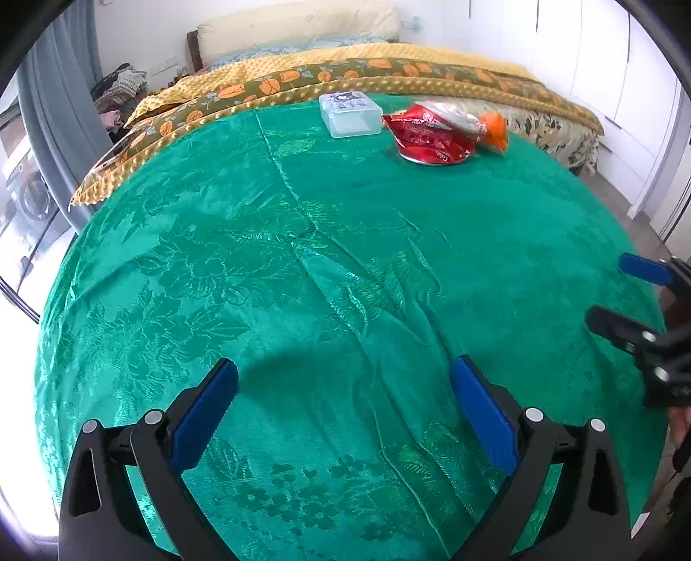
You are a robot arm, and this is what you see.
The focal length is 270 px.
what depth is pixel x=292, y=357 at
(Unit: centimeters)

11.8 cm or so.

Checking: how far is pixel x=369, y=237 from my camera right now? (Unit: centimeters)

16.0 cm from the camera.

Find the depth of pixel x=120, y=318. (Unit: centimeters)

13.5 cm or so.

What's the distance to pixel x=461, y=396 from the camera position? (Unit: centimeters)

Estimated at 9.6 cm.

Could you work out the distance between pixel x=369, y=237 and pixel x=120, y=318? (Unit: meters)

Best guess: 0.181 m.

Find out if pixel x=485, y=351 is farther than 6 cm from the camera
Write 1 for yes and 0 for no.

1

